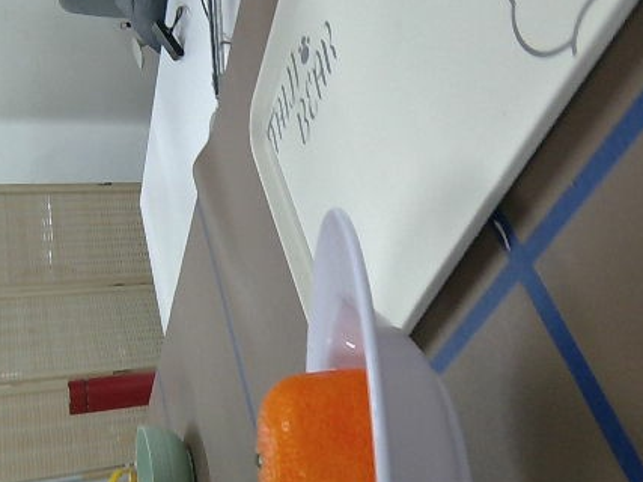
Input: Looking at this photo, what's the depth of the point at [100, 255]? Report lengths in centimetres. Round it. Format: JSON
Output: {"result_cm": 233}
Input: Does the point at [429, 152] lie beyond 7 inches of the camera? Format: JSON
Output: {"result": true}
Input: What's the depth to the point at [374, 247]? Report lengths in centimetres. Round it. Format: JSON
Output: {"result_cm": 41}
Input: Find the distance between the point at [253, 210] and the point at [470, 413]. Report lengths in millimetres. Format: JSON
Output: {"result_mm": 331}
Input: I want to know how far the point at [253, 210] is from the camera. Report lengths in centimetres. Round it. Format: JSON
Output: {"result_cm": 61}
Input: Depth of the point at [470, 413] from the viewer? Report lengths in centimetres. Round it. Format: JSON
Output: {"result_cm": 33}
